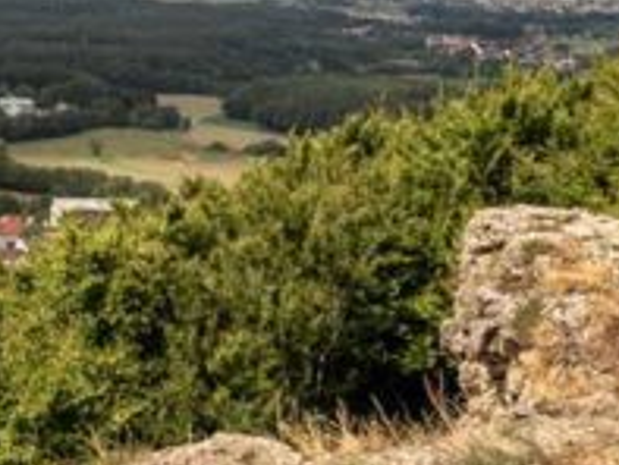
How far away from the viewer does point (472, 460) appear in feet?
34.7

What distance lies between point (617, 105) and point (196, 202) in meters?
9.14

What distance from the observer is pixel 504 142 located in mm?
30020

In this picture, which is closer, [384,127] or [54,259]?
[54,259]

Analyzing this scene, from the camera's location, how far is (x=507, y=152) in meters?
30.1

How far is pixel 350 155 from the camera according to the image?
113ft

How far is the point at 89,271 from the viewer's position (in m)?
27.0

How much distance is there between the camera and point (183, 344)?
26.4 meters

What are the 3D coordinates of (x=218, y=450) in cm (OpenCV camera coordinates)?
(-80, 186, 1166)

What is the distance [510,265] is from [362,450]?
18.3ft

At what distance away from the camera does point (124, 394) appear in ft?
84.8

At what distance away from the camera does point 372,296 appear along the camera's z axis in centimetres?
2772

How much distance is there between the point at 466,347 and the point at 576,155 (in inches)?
504

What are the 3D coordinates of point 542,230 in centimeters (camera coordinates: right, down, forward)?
(285, -4, 1790)

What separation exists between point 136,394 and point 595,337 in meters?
12.5

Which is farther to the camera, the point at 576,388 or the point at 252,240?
the point at 252,240

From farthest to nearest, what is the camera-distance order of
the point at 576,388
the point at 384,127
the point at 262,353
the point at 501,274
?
1. the point at 384,127
2. the point at 262,353
3. the point at 501,274
4. the point at 576,388

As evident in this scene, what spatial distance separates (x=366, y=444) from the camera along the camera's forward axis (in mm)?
12929

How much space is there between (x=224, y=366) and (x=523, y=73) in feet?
38.8

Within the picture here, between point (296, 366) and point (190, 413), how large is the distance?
2.32 meters

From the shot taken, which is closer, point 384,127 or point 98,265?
point 98,265

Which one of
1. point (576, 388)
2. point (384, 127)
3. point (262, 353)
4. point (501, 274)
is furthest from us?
point (384, 127)

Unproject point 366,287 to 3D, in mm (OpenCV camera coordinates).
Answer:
(1025, 1066, 27179)
